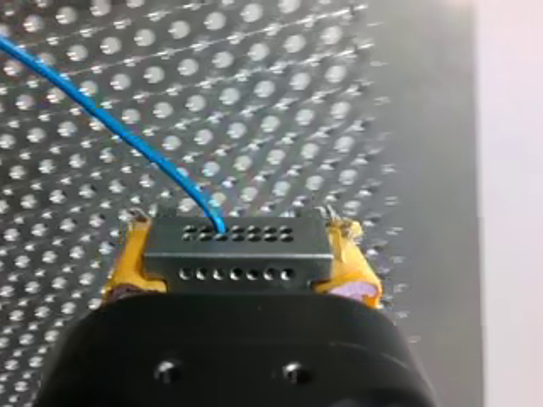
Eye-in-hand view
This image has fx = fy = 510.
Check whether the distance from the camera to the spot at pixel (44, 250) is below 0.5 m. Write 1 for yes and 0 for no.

1

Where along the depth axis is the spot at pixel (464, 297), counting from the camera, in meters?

The camera is 0.365 m from the spot at pixel (464, 297).

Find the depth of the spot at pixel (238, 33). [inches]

It's 12.1 in away.

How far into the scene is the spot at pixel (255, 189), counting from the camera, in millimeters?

About 341 mm from the camera.

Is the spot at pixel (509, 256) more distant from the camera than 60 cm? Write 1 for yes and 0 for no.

0

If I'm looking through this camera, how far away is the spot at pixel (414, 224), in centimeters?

Around 34.6 cm.

